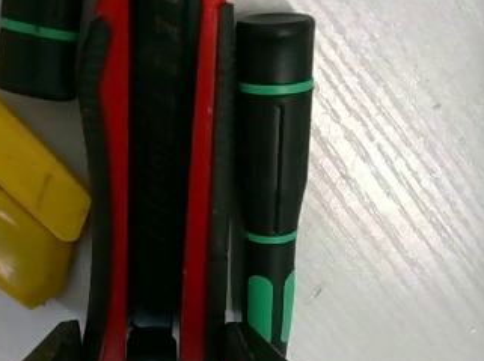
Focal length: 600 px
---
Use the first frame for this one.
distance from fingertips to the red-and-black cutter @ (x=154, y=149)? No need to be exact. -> My estimate: 5 cm.
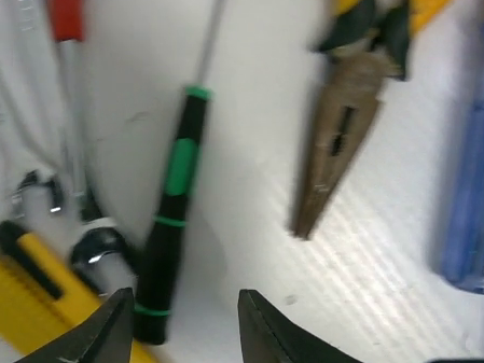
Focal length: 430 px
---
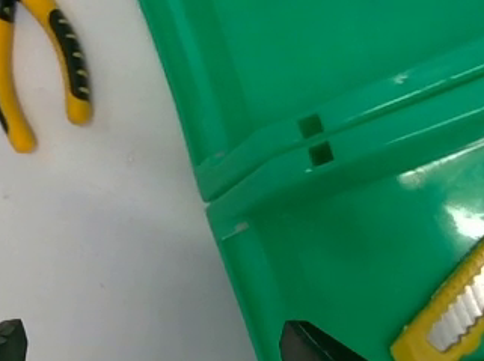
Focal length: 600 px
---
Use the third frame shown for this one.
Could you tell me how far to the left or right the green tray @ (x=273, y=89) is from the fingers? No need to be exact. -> Should be 5 cm to the right.
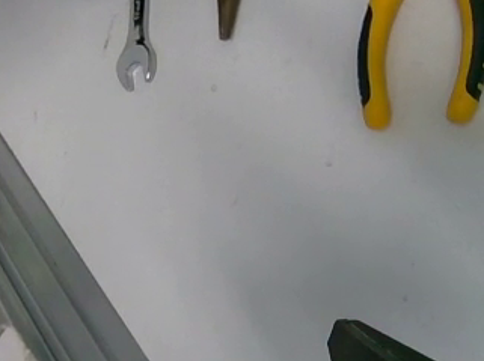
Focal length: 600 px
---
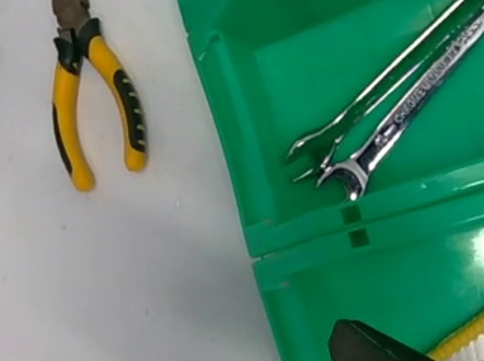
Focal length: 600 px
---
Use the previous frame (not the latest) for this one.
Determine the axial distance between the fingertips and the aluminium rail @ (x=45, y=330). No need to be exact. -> Approximately 16 cm.
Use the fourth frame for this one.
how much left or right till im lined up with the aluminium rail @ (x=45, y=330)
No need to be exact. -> Roughly 8 cm to the left.
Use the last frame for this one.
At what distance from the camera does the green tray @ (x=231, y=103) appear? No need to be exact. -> The green tray @ (x=231, y=103) sits about 28 cm away.
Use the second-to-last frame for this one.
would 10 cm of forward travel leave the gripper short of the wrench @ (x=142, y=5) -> Yes.
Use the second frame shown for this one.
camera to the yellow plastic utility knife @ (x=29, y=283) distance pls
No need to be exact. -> Roughly 17 cm.
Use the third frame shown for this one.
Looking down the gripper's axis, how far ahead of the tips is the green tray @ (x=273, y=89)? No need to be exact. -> The green tray @ (x=273, y=89): 14 cm.
